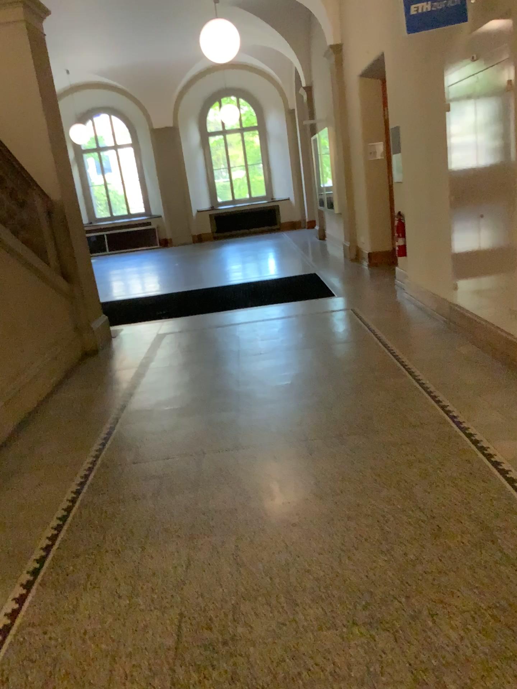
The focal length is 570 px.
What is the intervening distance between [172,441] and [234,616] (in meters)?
1.56

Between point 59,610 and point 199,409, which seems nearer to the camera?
point 59,610

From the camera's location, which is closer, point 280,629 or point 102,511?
point 280,629

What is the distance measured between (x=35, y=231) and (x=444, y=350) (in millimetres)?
3463

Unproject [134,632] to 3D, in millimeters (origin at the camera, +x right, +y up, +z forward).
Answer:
(-422, -1018, 1976)

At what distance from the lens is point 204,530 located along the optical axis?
99.1 inches

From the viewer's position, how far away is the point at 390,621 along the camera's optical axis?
1873 mm

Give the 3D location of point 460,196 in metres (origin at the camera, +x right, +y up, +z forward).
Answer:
(1.49, 1.03, 4.22)

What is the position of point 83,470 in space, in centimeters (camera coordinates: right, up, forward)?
(-97, -75, 322)

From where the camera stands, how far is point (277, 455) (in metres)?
3.12

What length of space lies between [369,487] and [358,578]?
0.63 metres

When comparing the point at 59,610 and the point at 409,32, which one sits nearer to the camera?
the point at 59,610

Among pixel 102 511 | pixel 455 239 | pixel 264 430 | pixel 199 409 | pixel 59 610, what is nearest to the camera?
pixel 59 610

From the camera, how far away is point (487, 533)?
7.40 feet

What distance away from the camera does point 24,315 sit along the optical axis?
4.39m

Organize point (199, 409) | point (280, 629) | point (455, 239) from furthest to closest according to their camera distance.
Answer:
point (455, 239) → point (199, 409) → point (280, 629)

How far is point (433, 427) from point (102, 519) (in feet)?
5.92

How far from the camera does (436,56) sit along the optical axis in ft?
13.8

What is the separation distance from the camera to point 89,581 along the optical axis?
7.47 ft

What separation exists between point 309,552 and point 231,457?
37.7 inches

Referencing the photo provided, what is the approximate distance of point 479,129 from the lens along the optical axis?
12.6 feet

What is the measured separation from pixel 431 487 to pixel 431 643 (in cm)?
91

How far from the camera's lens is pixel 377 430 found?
3240 mm
